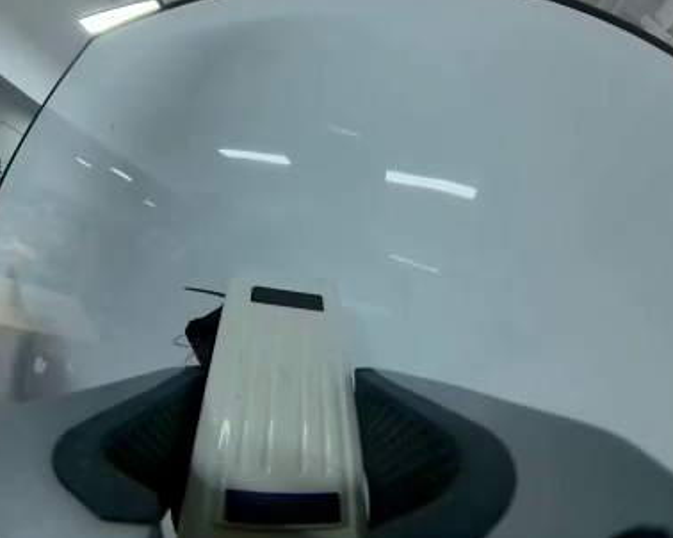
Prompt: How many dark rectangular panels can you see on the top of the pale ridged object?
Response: There are two dark rectangular panels on it.

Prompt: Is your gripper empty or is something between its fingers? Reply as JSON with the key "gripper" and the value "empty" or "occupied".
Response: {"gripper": "occupied"}

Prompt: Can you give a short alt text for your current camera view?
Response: Ridged off-white object between black gripper fingers over a glossy pale surface

Prompt: Give the depth of the spot seen at (271, 401) relative to the camera. In metres, please. Leave out the unit.
Response: 0.078

Prompt: The surface at (412, 54) is how far from the camera, in metres? Leave out the unit.
Response: 0.173

